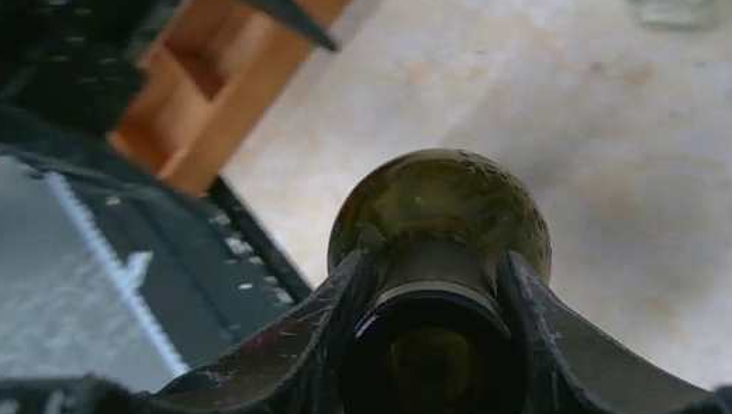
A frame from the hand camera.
| farther from camera (point (206, 316) vs point (708, 369)) | Point (206, 316). |
| dist point (155, 199) to point (604, 30) | 293 mm. |
| point (155, 199) distance to camera | 267 mm. |
| point (604, 30) observed depth | 382 mm. |
| point (69, 307) z-depth | 630 mm. |
| sensor-to-point (38, 2) distance | 255 mm. |
